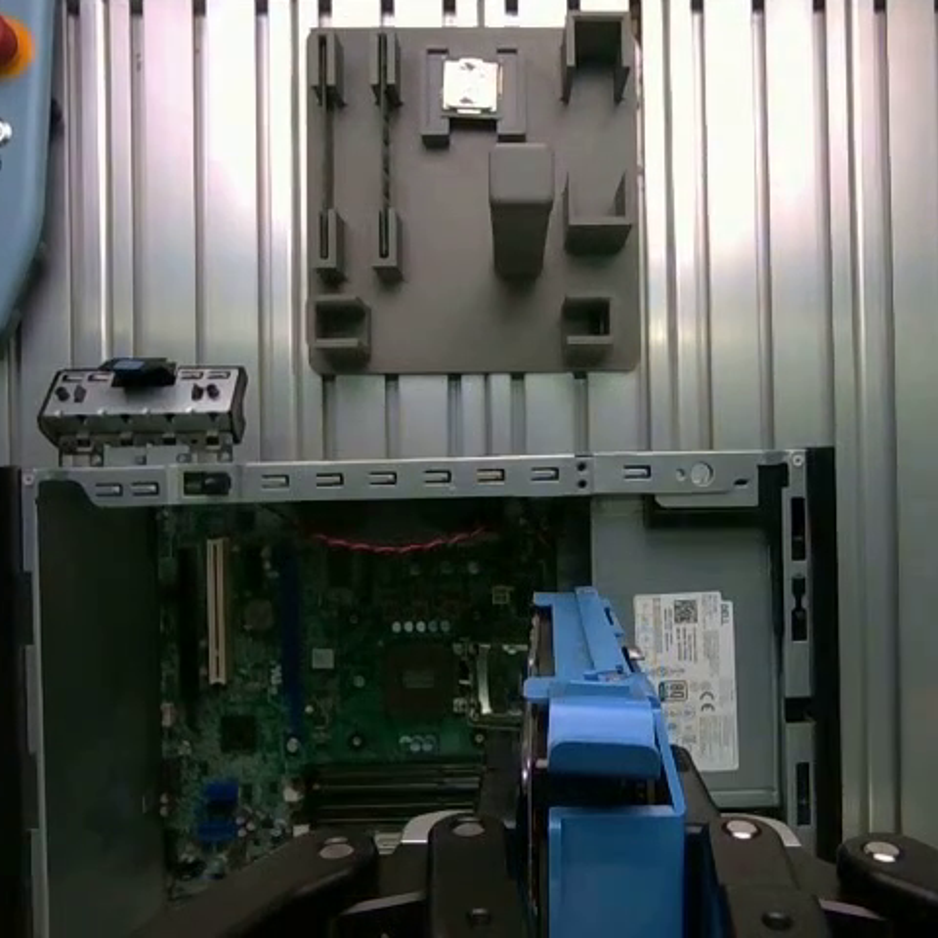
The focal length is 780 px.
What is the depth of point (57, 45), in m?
0.482
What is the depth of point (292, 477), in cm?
31.3
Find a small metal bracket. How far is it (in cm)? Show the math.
Pixel: (129, 411)
Opposite edges: (40, 413), (243, 413)
Size in pixels = 243 − 40 = 203 px
Physical size ≈ 9.2 cm
Distance = focal length × physical size / size in pixels = 780 × 9.2 / 203 = 35.3 cm
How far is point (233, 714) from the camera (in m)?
0.466
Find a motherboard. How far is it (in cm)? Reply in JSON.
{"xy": [346, 649], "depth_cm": 46.9}
